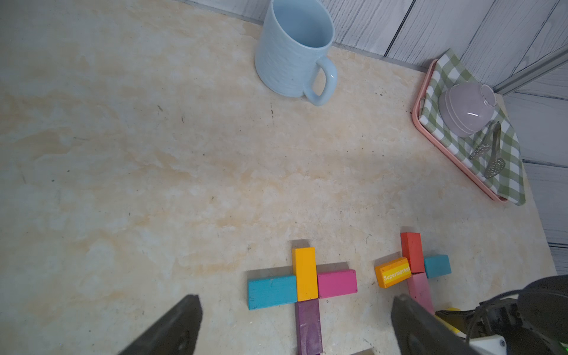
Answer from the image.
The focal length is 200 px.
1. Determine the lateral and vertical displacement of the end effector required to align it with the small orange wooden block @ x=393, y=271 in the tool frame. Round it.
right 6 in / down 6 in
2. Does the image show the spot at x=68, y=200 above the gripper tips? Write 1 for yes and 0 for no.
1
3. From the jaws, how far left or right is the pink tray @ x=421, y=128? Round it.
right 11 in
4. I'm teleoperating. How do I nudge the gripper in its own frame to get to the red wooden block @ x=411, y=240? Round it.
right 8 in / down 5 in / forward 8 in
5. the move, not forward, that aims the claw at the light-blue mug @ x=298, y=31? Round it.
right 1 in / up 6 in
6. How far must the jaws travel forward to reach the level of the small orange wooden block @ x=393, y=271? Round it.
6 in
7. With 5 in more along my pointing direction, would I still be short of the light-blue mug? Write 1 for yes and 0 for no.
1
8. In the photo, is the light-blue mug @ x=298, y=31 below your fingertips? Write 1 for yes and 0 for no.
0
